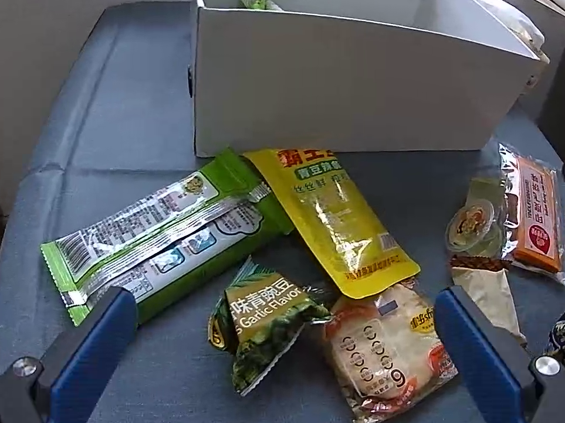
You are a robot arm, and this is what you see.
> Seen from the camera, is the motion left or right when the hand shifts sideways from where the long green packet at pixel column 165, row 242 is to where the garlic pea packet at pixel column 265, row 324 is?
Right.
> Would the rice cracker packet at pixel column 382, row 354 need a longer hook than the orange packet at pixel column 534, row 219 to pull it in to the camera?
No.
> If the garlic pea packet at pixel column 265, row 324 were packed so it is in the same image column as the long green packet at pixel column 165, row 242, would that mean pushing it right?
No.
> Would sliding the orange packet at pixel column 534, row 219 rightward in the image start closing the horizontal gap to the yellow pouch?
No.
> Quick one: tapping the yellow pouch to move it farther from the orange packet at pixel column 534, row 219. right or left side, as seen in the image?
Right.
